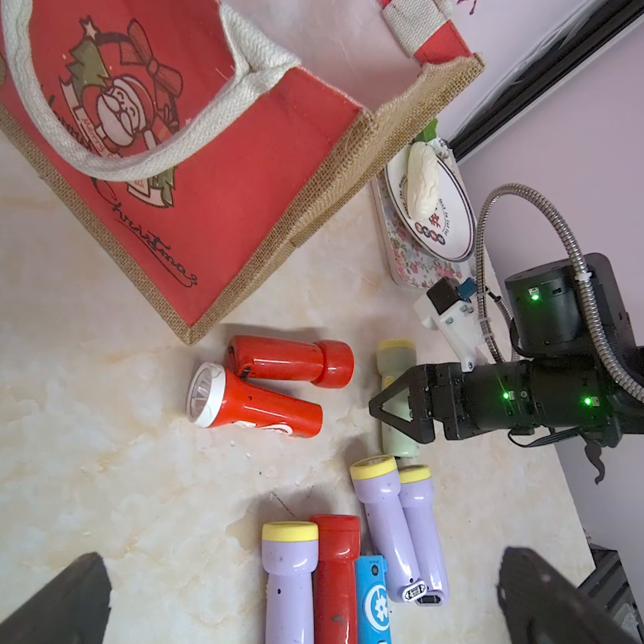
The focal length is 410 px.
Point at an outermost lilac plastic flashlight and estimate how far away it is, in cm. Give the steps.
Location: (290, 551)
Edge pixels: (266, 621), (313, 621)
Size in the image = 313 − 266 = 47 px
Physical size ≈ 3.6 cm
Distance = focal length × physical size / size in the image = 410 × 3.6 / 47 = 31.4 cm
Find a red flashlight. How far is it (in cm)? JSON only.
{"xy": [335, 582], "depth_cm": 33.7}
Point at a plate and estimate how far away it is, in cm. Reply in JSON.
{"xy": [445, 234], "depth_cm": 65.8}
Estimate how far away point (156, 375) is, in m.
0.337
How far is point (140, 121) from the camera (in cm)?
25.7
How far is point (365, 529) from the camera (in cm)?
41.2
